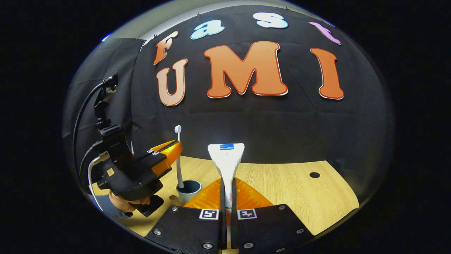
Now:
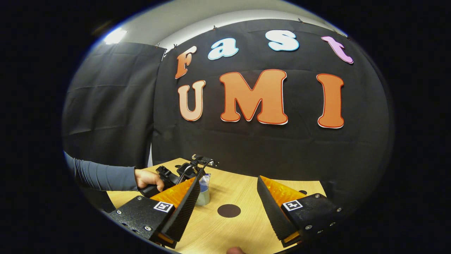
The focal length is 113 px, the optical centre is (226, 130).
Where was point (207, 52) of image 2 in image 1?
[189, 34]
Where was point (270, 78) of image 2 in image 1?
[262, 49]
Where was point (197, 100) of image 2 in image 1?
[179, 80]
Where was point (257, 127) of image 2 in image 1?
[252, 102]
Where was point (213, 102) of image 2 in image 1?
[197, 79]
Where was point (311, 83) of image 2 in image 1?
[305, 54]
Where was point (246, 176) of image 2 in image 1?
[244, 164]
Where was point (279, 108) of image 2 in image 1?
[277, 77]
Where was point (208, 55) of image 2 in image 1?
[191, 36]
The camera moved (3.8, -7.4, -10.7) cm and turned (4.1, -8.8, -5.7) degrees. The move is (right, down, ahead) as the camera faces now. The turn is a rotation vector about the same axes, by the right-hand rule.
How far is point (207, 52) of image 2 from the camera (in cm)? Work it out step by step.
Same point in image 1: (189, 34)
Lens distortion: too large to triangulate
Depth by eye: about 61.4 cm
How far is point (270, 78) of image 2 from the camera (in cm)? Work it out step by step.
Same point in image 1: (262, 49)
Lens distortion: too large to triangulate
Depth by eye: about 44.6 cm
